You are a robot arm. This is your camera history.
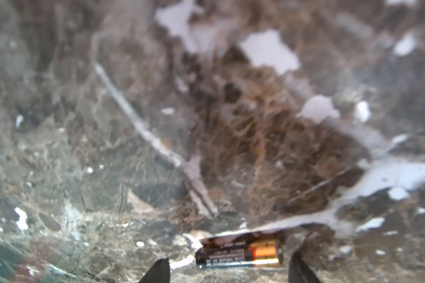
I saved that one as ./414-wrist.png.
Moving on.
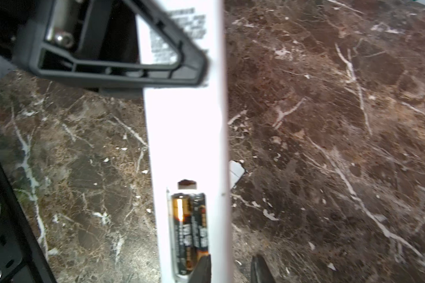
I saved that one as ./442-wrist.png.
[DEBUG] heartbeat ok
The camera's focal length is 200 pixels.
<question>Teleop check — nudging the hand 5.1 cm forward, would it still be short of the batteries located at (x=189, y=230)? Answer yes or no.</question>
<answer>no</answer>
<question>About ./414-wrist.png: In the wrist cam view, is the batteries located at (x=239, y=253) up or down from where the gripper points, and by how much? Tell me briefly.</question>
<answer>Go 1.1 cm up.</answer>
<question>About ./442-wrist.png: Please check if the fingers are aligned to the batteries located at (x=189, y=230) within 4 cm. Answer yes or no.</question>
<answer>yes</answer>
